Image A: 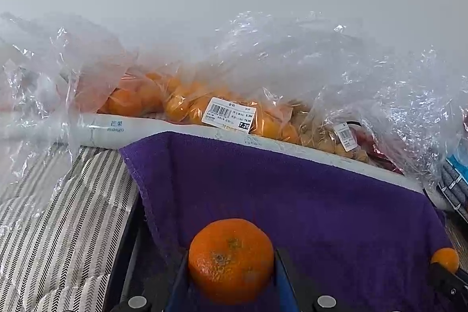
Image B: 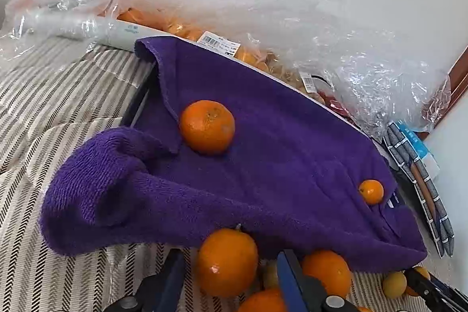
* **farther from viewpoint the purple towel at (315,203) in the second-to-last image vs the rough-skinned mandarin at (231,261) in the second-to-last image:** The purple towel.
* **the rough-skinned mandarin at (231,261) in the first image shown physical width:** 3.8 cm.
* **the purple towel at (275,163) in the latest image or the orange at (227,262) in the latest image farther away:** The purple towel.
